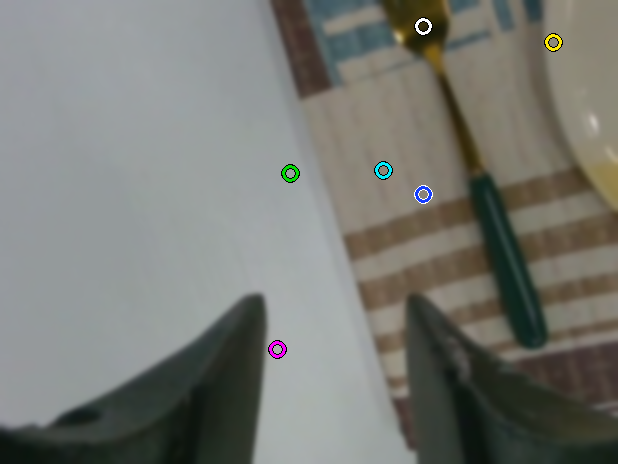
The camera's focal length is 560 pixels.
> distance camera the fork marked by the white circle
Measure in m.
0.227
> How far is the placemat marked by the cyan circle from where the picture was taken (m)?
0.243
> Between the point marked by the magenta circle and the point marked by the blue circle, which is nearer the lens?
point marked by the blue circle
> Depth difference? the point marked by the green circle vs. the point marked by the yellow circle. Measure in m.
0.054
